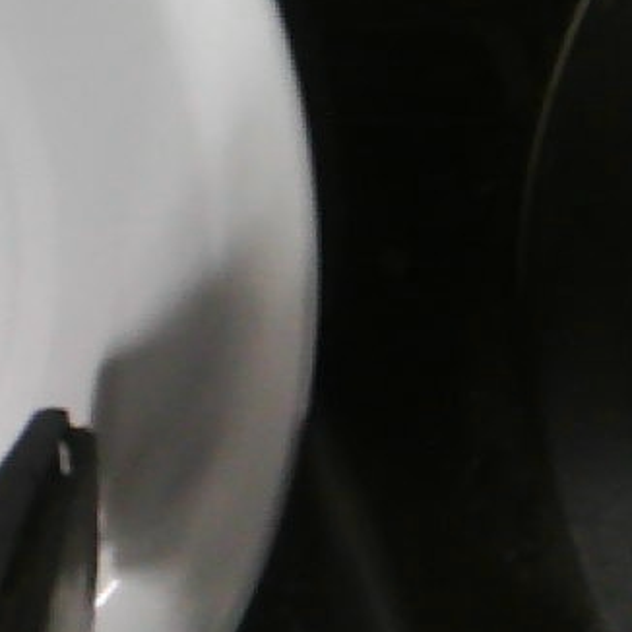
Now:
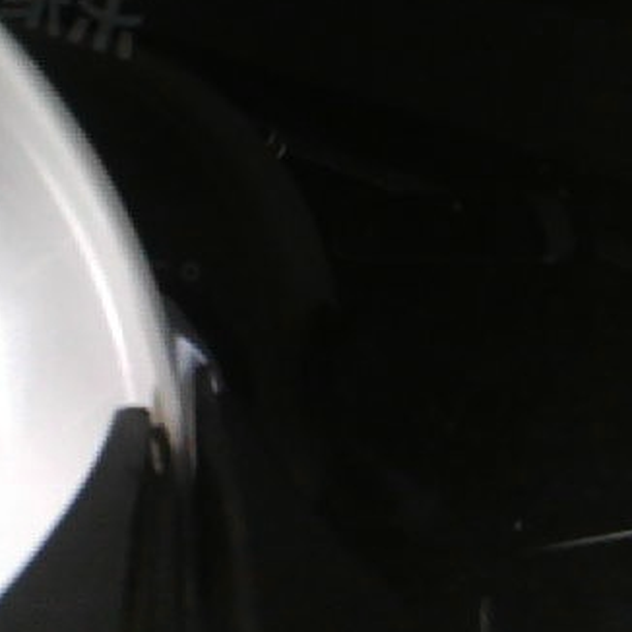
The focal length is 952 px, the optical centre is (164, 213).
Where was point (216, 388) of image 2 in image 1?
on the gripper
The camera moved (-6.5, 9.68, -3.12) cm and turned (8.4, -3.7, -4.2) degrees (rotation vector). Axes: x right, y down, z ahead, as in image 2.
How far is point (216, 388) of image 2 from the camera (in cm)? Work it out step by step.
Match in image 1: it moves with the camera, so can't triangulate
Depth by eye ≈ 11.1 cm
